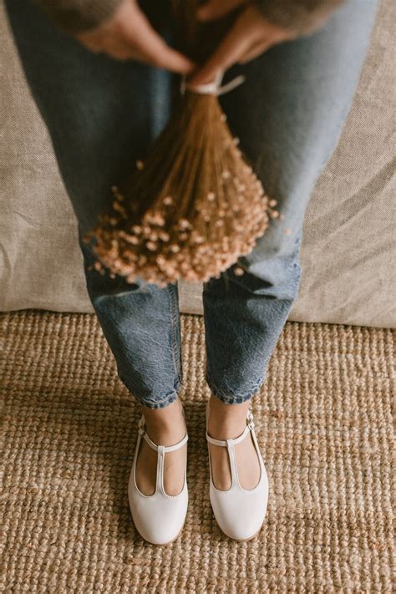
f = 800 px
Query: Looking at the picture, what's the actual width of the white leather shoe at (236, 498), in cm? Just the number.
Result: 8
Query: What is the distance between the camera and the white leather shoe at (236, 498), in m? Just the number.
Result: 1.12
